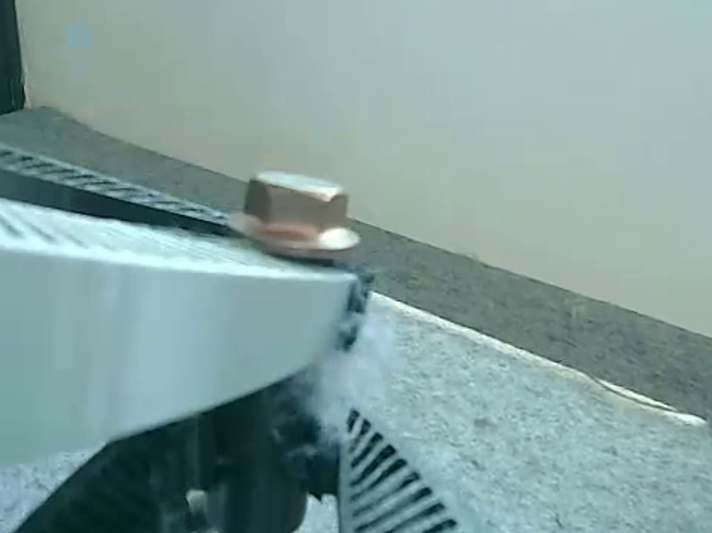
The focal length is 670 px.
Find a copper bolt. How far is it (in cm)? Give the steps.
Location: (293, 214)
Opposite edges: (243, 208), (347, 223)
Apparent size = √((347 − 243)² + (223 − 208)²) = 105 px
Actual size ≈ 1.7 cm
Distance = focal length × actual size / apparent size = 670 × 1.7 / 105 = 10.8 cm
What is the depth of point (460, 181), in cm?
49.6
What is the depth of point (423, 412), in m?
0.34
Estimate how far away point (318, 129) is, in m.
0.55
